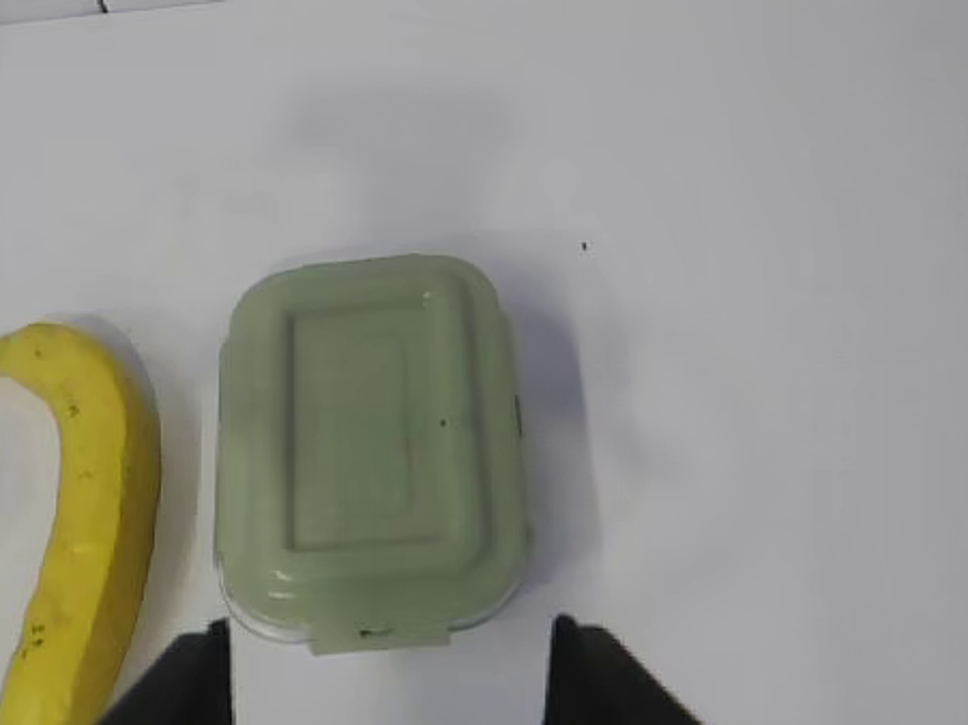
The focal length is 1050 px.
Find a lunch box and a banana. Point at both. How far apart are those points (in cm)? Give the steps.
Lunch box: pixel (372, 440), depth ≈ 35.9 cm
Banana: pixel (84, 539), depth ≈ 38.0 cm
Gap in the image plane ≈ 11.0 cm
Depth gap = 38.0 - 35.9 = 2.1 cm
Distance = sqrt(gap in the image plane^2 + depth gap^2) = sqrt(11.0^2 + 2.1^2) = 11.2 cm
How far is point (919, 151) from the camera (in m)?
0.461
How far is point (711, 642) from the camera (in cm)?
37.7
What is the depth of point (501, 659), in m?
0.381
